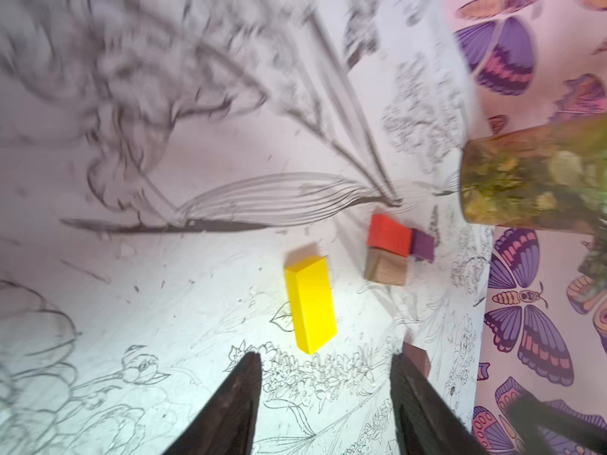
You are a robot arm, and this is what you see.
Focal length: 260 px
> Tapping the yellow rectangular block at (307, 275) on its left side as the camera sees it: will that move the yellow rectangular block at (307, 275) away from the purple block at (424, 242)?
no
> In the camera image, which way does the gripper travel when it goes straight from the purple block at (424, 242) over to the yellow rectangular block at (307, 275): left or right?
left
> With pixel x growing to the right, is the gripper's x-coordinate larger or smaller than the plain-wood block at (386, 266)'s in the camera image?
smaller
